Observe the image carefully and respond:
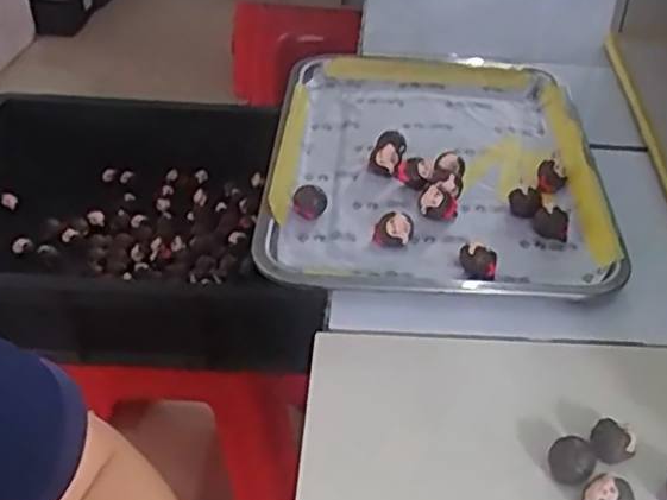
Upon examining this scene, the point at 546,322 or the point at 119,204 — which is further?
the point at 119,204

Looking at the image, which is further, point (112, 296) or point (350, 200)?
point (112, 296)

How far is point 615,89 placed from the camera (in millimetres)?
796

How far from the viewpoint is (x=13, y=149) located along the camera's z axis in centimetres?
113.2

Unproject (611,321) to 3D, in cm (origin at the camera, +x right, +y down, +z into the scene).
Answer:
(18.7, 4.8, 52.0)

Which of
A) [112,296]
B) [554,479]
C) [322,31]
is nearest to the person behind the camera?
[554,479]

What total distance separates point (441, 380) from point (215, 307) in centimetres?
35.4

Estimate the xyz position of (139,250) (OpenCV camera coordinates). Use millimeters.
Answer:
(-243, 1, 1026)

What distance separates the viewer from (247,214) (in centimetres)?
108.6

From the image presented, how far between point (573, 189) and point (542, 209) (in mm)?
53

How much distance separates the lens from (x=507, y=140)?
0.710 meters

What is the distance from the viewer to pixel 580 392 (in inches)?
18.67

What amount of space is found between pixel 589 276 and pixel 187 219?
662 mm

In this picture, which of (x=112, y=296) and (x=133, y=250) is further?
(x=133, y=250)

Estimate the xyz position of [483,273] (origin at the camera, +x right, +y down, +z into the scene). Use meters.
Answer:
(0.104, 0.016, 0.543)

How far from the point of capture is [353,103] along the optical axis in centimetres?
75.6

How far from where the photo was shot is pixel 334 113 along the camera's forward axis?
2.438 ft

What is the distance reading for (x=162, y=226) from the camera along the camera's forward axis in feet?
3.570

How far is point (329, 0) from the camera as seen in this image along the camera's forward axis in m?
1.825

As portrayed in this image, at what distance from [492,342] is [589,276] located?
0.093m

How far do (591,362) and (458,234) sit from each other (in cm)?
14.5

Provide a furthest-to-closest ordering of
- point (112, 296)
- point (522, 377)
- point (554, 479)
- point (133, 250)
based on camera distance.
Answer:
point (133, 250) → point (112, 296) → point (522, 377) → point (554, 479)

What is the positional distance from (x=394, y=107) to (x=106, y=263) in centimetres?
45.6
